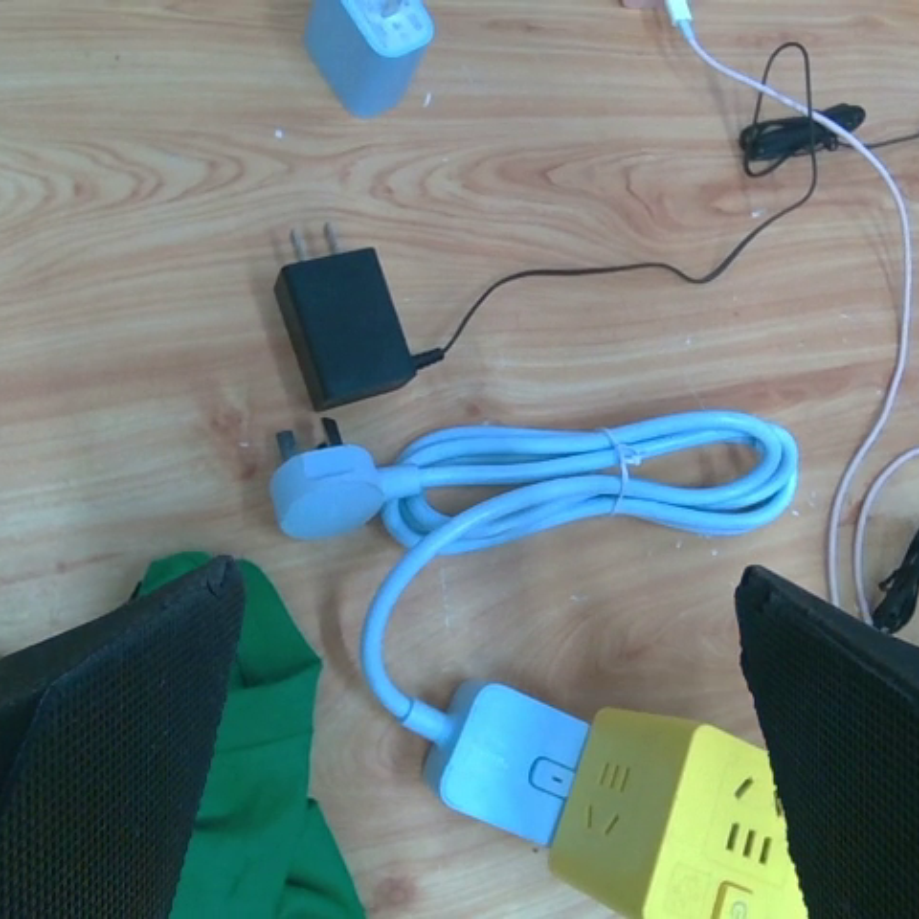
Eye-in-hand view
Input: Does reaching the green cloth @ (x=274, y=768) mean moving the hand left or right? Tell me briefly.
Output: My answer: left.
Input: How much does the wrist need to advance for the fingertips to be even with the green cloth @ (x=274, y=768)? Tell me briefly.
Output: Roughly 0.9 centimeters ahead of the tips.
